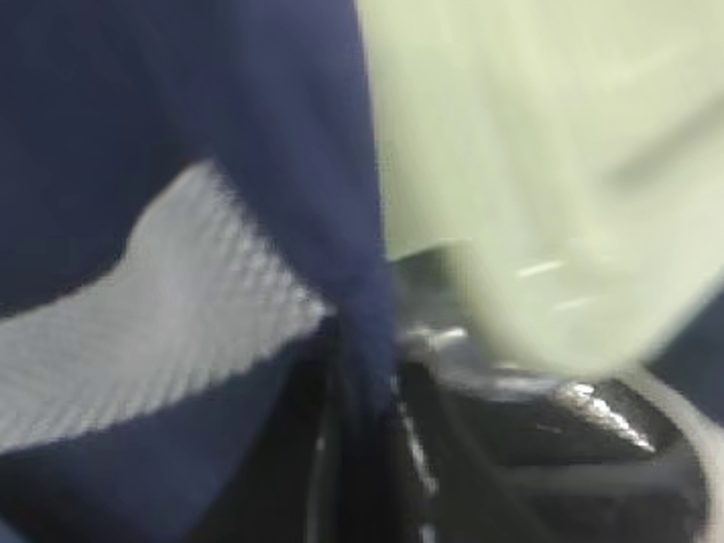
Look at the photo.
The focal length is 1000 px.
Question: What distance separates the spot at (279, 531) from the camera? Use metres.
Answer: 0.083m.

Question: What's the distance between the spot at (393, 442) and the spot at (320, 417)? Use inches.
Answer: 0.3in.

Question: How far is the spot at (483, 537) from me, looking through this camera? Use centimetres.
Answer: 8.3cm.

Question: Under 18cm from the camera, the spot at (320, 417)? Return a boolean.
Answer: True

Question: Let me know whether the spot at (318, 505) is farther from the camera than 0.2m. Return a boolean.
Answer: False

